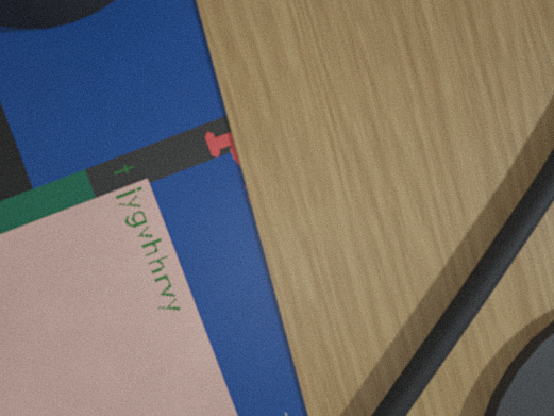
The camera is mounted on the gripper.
Question: What's the 3D distance pixel (66,226) to pixel (485,42)?
A. 233 mm
B. 54 mm
C. 26 mm
D. 112 mm
Answer: D

Question: what is distance between pixel (262,250) and pixel (110,150)
A. 45 mm
B. 74 mm
Answer: A

Question: i need the depth for pixel (262,250)
A. 107 mm
B. 231 mm
C. 499 mm
D. 50 mm
Answer: A

Question: Give the depth of pixel (110,150) relative to the camera.
A. 54 mm
B. 106 mm
Answer: B

Question: From the viewpoint of this shot, is pixel (66,226) under 240 mm away?
A. Yes
B. No
Answer: A

Question: In three-dimensional space, how far apart are pixel (214,312) and pixel (82,138)?
A. 12 mm
B. 53 mm
C. 110 mm
D. 26 mm
Answer: B

